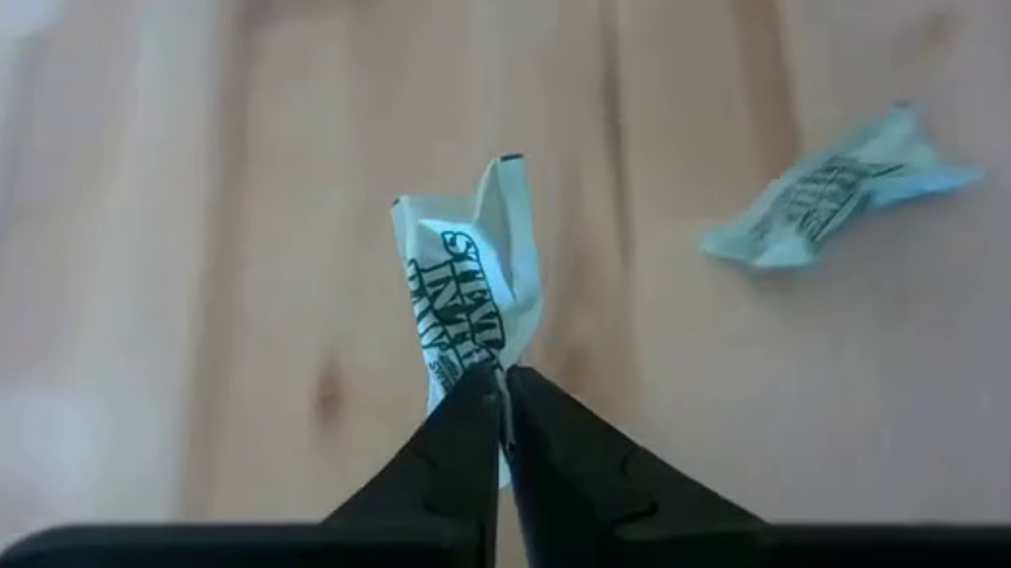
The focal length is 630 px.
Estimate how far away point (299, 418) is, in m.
0.175
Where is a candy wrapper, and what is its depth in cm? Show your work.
Pixel: (884, 170)
Edge pixels: (715, 255), (931, 145)
Span in the image = √((931 - 715)² + (255 - 145)²) = 242 px
Real span ≈ 5.4 cm
Depth = focal length · real span / span in the image = 630 · 5.4 / 242 = 14.1 cm
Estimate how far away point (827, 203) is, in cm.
14.0
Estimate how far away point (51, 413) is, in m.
0.201
